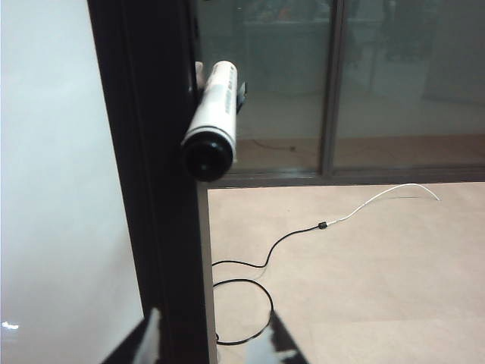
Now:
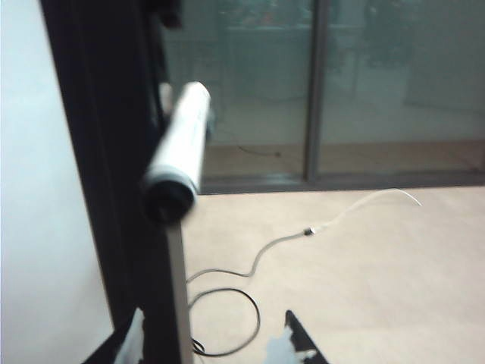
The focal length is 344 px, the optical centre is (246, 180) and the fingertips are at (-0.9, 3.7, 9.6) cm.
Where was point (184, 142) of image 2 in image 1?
[221, 108]
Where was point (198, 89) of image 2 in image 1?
[227, 66]
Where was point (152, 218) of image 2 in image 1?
[193, 173]
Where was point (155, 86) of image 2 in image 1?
[192, 55]
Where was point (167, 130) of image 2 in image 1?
[203, 99]
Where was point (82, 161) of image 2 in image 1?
[118, 131]
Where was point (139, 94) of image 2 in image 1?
[176, 63]
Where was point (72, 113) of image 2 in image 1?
[110, 83]
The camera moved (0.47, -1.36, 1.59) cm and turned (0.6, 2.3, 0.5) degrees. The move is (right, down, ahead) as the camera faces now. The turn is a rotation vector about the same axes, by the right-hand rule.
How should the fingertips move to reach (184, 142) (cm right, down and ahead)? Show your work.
Match in image 1: (221, 108)
Lens distortion: small
Corrected for the turn = (221, 108) rotated by (-0.6, -2.3, -0.5) degrees = (207, 112)
Disparity in y = 112 - 142 = -30 px
Pixels from centre = 112 - 180 = -68 px
Depth = (focal length * move down - pixels from centre * move ahead) / disparity = (344 * (-1.36) - (-68) * 1.59) / (-30) = (-467.84 - (-108.12)) / (-30) = -359.72 / (-30) = 12.0 cm
Right of the camera = (x - centre x) * depth / focal length = (184 - 246) * 12.0 / 344 = -2.2 cm
Down from the camera = (y - centre y) * depth / focal length = (142 - 180) * 12.0 / 344 = -1.3 cm
Offset = (right, down, depth) - fingertips = (-2.2, -1.3, 12.0) - (-0.9, 3.7, 9.6) = (-1.3, -5.0, 2.4) cm
Between the fingers? no
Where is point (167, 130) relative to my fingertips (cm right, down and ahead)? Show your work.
Match in image 1: (203, 99)
Lens distortion: small
Corrected for the turn = (203, 99) rotated by (-0.6, -2.3, -0.5) degrees = (188, 103)
Disparity in y = 103 - 130 = -27 px
Pixels from centre = 103 - 180 = -77 px
Depth = (focal length * move down - pixels from centre * move ahead) / disparity = (344 * (-1.36) - (-77) * 1.59) / (-27) = (-467.84 - (-122.43)) / (-27) = -345.41 / (-27) = 12.8 cm
Right of the camera = (x - centre x) * depth / focal length = (167 - 246) * 12.8 / 344 = -2.9 cm
Down from the camera = (y - centre y) * depth / focal length = (130 - 180) * 12.8 / 344 = -1.9 cm
Offset = (right, down, depth) - fingertips = (-2.9, -1.9, 12.8) - (-0.9, 3.7, 9.6) = (-2.0, -5.6, 3.2) cm
Between the fingers? no
